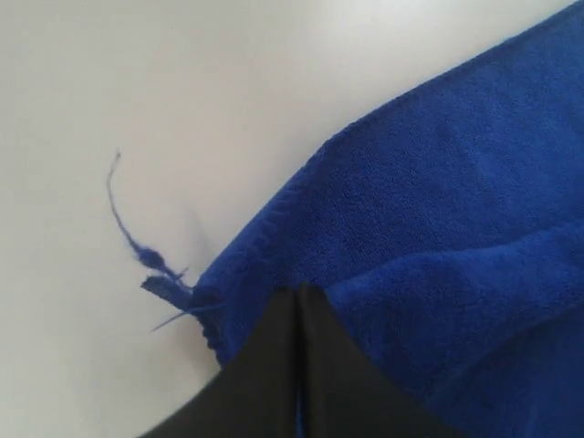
From point (x=163, y=53) to the blue towel at (x=438, y=210) it is 126 mm.
The distance of point (x=304, y=119) from point (x=396, y=355) is about 96 mm.
The vector from point (x=581, y=199) to point (x=523, y=223) has a length of 32 mm.
The actual distance between point (x=124, y=258) and point (x=567, y=88) is close to 205 mm.
The blue towel at (x=438, y=210) has a depth from the camera of 182 mm.
Between point (x=124, y=258) and point (x=304, y=119), the more distant from the lens is point (x=304, y=119).
From the viewpoint of this photo, point (x=523, y=223) is 187 mm away.
The camera is separated from point (x=567, y=88) by 208 mm.
